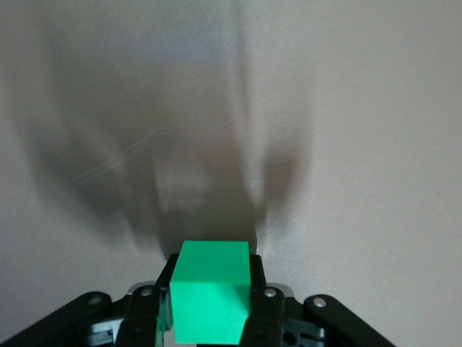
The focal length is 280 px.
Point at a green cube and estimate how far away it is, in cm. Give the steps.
Location: (211, 301)
Endpoints: (170, 292), (250, 292)
Size in pixels = 250 - 170 = 80 px
Physical size ~ 3.3 cm
Depth = focal length * physical size / size in pixels = 280 * 3.3 / 80 = 11.6 cm
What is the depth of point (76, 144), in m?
0.139
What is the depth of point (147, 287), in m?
0.120
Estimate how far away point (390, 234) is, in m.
0.162
